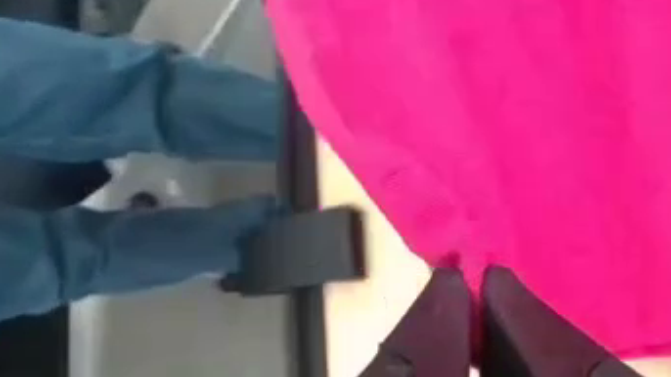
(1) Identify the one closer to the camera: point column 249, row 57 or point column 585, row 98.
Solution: point column 585, row 98
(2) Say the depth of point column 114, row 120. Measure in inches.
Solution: 32.1
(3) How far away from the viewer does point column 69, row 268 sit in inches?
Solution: 34.8
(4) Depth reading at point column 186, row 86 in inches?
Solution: 34.4
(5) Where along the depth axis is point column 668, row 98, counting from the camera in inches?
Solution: 6.0
